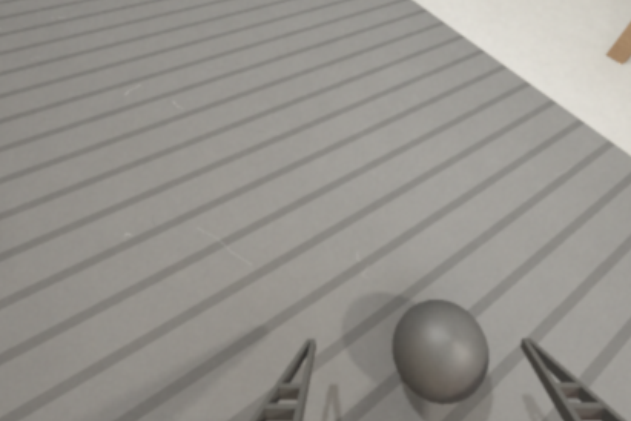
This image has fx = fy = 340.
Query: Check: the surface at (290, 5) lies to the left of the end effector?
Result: yep
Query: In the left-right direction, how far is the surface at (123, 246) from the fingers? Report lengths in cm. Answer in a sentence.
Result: Centering the tool tip on the surface at (123, 246) calls for a sideways translation of 15.9 cm left.
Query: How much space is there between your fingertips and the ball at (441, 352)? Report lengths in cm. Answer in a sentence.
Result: The straight-line distance between the gripper tips and the ball at (441, 352) is 1.1 cm.
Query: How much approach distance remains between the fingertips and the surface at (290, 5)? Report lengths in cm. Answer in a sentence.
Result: For the fingertips to be even with the surface at (290, 5), the arm must advance 27.2 cm.
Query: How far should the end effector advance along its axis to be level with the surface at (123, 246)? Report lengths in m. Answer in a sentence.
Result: Depth-wise, along the approach, the surface at (123, 246) lies in front of the fingers by 0.055 m.
